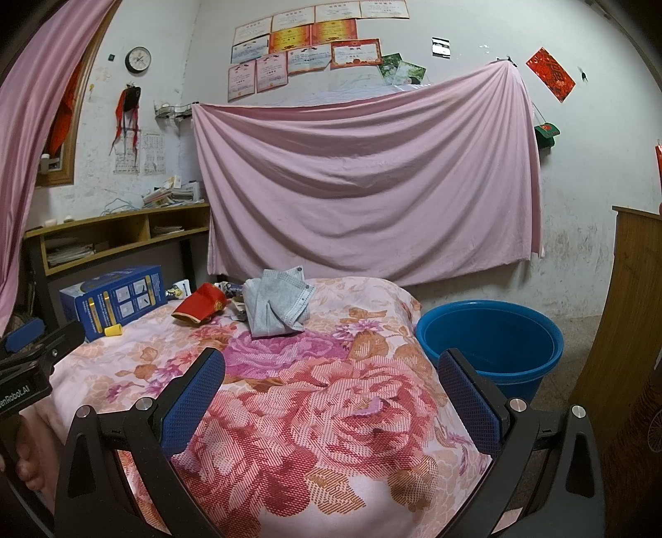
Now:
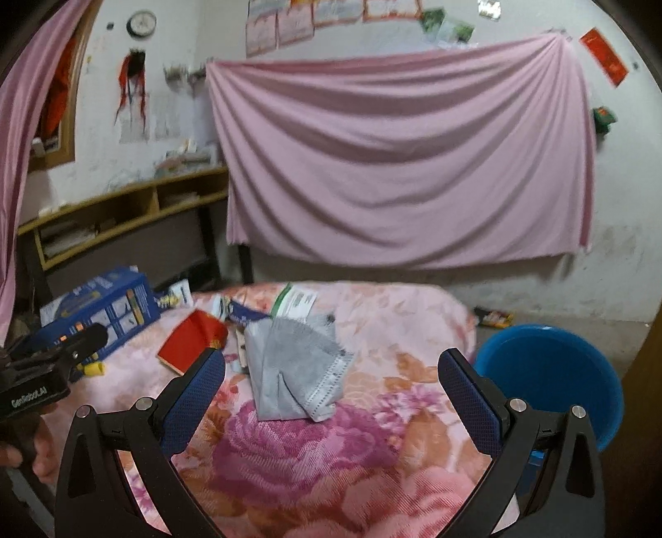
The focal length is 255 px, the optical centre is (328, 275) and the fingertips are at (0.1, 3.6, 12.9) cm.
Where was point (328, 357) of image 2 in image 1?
[298, 290]
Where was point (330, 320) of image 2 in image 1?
[299, 270]
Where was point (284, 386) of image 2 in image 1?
[270, 310]
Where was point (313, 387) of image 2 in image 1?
[289, 308]
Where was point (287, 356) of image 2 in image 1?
[273, 291]
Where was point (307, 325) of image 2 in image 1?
[285, 272]
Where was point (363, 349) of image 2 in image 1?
[325, 310]
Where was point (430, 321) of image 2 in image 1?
[375, 292]
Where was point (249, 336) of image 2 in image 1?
[246, 288]
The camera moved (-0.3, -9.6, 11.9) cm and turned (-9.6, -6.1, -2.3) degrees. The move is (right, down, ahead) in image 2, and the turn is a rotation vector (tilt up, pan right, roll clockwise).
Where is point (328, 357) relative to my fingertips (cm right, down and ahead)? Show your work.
Same point in image 1: (298, 290)
Lens distortion: small
Corrected for the turn = (298, 290) rotated by (9.6, 6.1, 2.3) degrees = (326, 246)
Shift in y = 246 - 357 = -111 px
Pixels from centre = 246 - 275 = -29 px
Depth = (focal length * move down - pixels from centre * move ahead) / shift = (255 * (-9.6) - (-29) * 11.9) / (-111) = (-2448 - (-345.1)) / (-111) = -2102.9 / (-111) = 18.9 cm
Right of the camera = (x - centre x) * depth / focal length = (328 - 328) * 18.9 / 255 = 0.0 cm
Down from the camera = (y - centre y) * depth / focal length = (357 - 275) * 18.9 / 255 = 6.1 cm
From the fingertips = (right, down, depth) - fingertips = (0.0, 6.1, 18.9) - (0.1, 3.6, 12.9) = (-0.1, 2.5, 6.0) cm
Between the fingers? no
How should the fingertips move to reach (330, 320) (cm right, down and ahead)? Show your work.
Same point in image 1: (299, 270)
Lens distortion: small
Corrected for the turn = (299, 270) rotated by (9.6, 6.1, 2.3) degrees = (327, 226)
Shift in y = 226 - 320 = -94 px
Pixels from centre = 226 - 275 = -49 px
Depth = (focal length * move down - pixels from centre * move ahead) / shift = (255 * (-9.6) - (-49) * 11.9) / (-94) = (-2448 - (-583.1)) / (-94) = -1864.9 / (-94) = 19.8 cm
Right of the camera = (x - centre x) * depth / focal length = (330 - 328) * 19.8 / 255 = 0.2 cm
Down from the camera = (y - centre y) * depth / focal length = (320 - 275) * 19.8 / 255 = 3.5 cm
From the fingertips = (right, down, depth) - fingertips = (0.2, 3.5, 19.8) - (0.1, 3.6, 12.9) = (0.1, -0.1, 6.9) cm
Between the fingers? no
